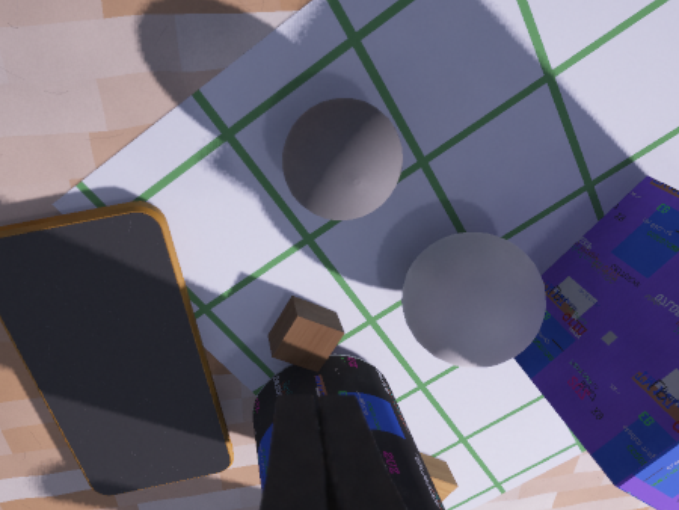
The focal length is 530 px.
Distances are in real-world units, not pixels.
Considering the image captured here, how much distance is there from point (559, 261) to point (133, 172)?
0.198 metres

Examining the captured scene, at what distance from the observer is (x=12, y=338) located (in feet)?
0.683

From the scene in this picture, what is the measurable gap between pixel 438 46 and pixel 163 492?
0.266 metres

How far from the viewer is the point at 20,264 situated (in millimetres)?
194

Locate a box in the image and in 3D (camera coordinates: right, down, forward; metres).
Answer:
(663, 356), at (0.118, 0.038, 0.207)

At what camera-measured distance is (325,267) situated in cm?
23.8

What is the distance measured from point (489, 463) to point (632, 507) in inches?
5.61

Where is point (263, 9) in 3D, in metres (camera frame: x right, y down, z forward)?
(-0.026, -0.084, 0.182)

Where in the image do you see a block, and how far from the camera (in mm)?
(305, 334), 232 mm

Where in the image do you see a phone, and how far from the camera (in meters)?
(109, 341), 0.220 meters

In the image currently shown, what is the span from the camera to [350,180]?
173 millimetres

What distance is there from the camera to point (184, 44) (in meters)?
0.180

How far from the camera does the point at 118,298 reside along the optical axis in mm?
211

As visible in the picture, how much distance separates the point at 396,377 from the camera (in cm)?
28.1

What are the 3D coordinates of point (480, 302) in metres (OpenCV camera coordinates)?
(0.051, 0.018, 0.200)

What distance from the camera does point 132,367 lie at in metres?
0.229

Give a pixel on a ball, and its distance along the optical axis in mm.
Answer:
[341, 159], 170 mm
